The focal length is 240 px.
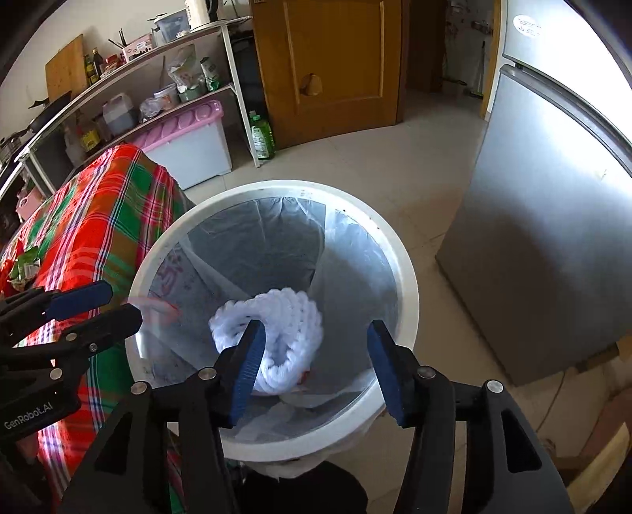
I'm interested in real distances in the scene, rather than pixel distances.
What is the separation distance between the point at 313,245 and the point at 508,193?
1.289 feet

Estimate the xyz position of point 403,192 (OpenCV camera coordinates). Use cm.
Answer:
(36.4, -30.0, 91.1)

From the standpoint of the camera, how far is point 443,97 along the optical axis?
5.717 feet

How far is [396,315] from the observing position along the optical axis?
0.159 m

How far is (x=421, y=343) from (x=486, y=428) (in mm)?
598

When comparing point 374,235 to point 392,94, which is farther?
point 392,94

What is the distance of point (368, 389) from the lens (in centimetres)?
12.7

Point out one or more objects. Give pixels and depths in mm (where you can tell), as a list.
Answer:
- white foam net [284,320]
- white bin [399,253]: 173 mm
- green bottle [262,138]: 990 mm
- pink-lidded storage box [190,138]: 821 mm
- wooden door [328,67]: 864 mm
- shelf rack [146,57]

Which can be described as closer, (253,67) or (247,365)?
(247,365)

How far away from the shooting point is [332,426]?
0.113 meters

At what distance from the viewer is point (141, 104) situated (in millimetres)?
765

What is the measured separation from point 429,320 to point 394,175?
657mm

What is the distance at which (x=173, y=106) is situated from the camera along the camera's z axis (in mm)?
849

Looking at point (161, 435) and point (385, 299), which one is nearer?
point (161, 435)

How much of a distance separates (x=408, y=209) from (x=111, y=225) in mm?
894

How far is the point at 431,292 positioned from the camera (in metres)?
0.654

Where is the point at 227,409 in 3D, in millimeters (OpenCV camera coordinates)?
(-26, 44, 62)

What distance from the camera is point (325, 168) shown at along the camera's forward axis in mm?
1024
